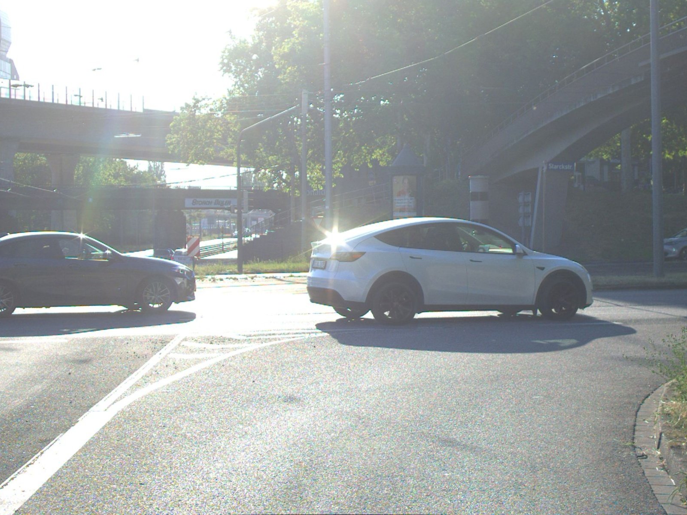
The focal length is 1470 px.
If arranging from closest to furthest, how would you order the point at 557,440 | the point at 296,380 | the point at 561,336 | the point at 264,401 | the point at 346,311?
the point at 557,440 < the point at 264,401 < the point at 296,380 < the point at 561,336 < the point at 346,311

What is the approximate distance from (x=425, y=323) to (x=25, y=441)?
12.7 m

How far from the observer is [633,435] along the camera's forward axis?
1103 centimetres

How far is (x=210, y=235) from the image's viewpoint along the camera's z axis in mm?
57454

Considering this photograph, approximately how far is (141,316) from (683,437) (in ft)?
52.5

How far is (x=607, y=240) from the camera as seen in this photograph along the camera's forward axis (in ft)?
237

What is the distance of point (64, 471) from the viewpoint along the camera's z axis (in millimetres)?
9221

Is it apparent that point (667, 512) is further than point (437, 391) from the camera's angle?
No

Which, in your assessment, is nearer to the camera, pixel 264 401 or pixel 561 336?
pixel 264 401

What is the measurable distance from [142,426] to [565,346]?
339 inches

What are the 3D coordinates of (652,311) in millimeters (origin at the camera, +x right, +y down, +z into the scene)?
(5378, 930, 25632)

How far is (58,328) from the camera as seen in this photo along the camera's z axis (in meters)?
21.8

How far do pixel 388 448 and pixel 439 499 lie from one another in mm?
1855

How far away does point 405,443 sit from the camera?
1049 centimetres

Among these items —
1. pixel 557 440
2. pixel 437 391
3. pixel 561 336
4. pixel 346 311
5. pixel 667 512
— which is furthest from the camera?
pixel 346 311

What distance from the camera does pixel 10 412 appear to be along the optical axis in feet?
39.5

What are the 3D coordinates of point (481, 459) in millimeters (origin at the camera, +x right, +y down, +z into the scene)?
(915, 1333, 9788)

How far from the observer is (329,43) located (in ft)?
255

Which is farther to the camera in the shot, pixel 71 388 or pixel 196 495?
pixel 71 388

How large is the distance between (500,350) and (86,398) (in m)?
6.65

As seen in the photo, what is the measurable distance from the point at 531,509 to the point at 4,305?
17.5 metres

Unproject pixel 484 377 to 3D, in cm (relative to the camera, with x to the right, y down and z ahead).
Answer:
(144, 122, 1498)

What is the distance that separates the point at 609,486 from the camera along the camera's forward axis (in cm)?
885
